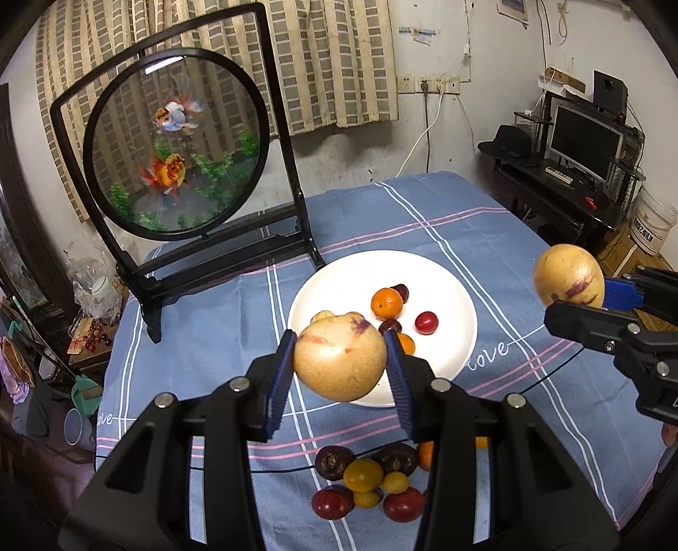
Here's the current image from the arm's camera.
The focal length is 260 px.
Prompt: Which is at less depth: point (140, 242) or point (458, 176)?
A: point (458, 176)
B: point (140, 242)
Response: A: point (458, 176)

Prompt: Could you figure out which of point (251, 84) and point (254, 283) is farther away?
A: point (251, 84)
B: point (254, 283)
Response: B: point (254, 283)

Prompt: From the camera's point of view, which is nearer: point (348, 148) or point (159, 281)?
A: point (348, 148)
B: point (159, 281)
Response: B: point (159, 281)

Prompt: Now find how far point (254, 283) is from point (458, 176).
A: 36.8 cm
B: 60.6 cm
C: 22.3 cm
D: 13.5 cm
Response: B: 60.6 cm

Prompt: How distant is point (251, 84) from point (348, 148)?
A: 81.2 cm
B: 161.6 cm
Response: A: 81.2 cm

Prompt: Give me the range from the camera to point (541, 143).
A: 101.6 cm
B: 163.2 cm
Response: A: 101.6 cm

